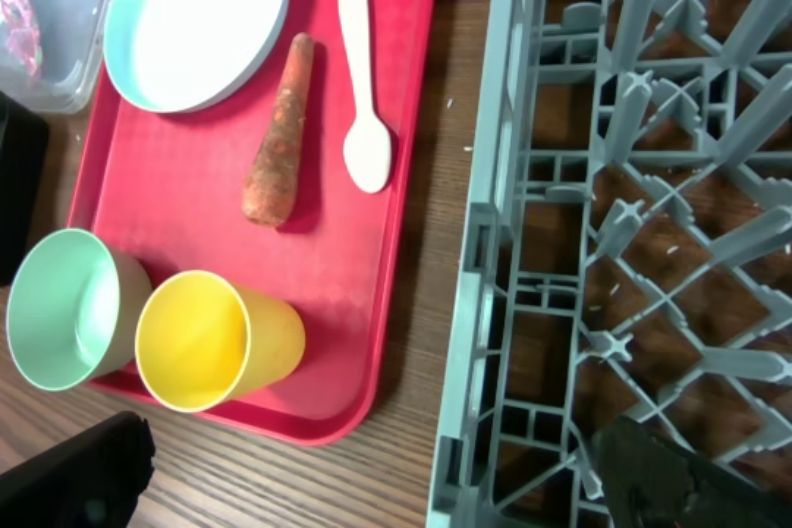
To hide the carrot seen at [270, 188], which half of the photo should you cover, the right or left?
left

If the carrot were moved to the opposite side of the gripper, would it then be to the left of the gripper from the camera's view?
no

